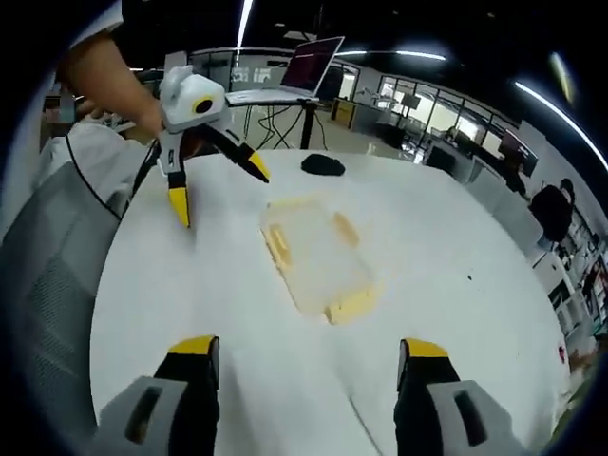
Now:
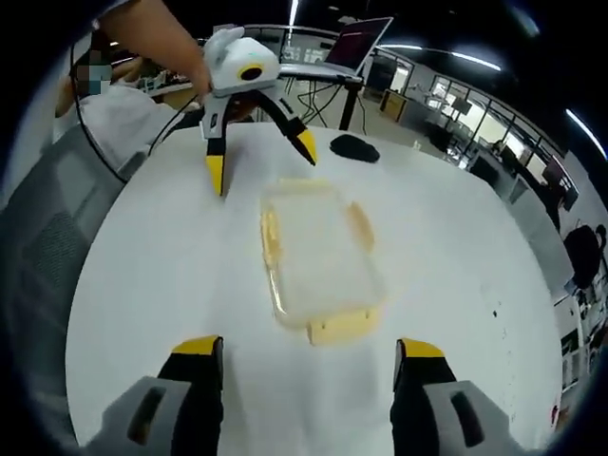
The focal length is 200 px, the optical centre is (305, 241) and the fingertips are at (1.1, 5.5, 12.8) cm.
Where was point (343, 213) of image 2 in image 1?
[329, 221]
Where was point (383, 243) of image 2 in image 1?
[366, 241]
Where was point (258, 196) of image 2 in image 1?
[257, 218]
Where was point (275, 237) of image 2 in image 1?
[286, 247]
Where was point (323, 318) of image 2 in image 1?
[337, 301]
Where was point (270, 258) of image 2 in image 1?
[284, 264]
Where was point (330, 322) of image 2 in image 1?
[342, 303]
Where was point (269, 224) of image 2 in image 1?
[276, 238]
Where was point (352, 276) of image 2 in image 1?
[348, 268]
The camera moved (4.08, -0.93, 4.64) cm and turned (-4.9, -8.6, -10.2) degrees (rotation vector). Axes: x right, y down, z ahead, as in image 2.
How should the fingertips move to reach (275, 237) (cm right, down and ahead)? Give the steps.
In image 1: (286, 247)
Lens distortion: small
Corrected for the turn = (286, 247) rotated by (4.9, 8.6, 10.2) degrees = (317, 229)
Shift in x = 317 - 275 = 42 px
Pixels from centre = 317 - 305 = 12 px
Depth = (focal length · move right - pixels from centre · move ahead) / shift = (200 · 4.08 - 12 · 4.64) / 42 = (816 - 55.68) / 42 = 760.32 / 42 = 18.1 cm
Right of the camera = (x - centre x) · depth / focal length = (275 - 305) · 18.1 / 200 = -2.7 cm
Down from the camera = (y - centre y) · depth / focal length = (237 - 241) · 18.1 / 200 = -0.4 cm
From the fingertips = (right, down, depth) - fingertips = (-2.7, -0.4, 18.1) - (1.1, 5.5, 12.8) = (-3.8, -5.9, 5.3) cm
Between the fingers? no
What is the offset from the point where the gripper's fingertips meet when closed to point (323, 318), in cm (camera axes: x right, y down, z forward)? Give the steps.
In image 1: (337, 301)
Lens distortion: small
Corrected for the turn = (337, 301) rotated by (4.9, 8.6, 10.2) degrees = (358, 292)
Shift in x = 358 - 323 = 35 px
Pixels from centre = 358 - 305 = 53 px
Depth = (focal length · move right - pixels from centre · move ahead) / shift = (200 · 4.08 - 53 · 4.64) / 35 = (816 - 245.92) / 35 = 570.08 / 35 = 16.3 cm
Right of the camera ≈ 1.6 cm
Down from the camera ≈ 6.6 cm
From the fingertips = (right, down, depth) - fingertips = (1.6, 6.6, 16.3) - (1.1, 5.5, 12.8) = (0.5, 1.1, 3.5) cm
Between the fingers? no
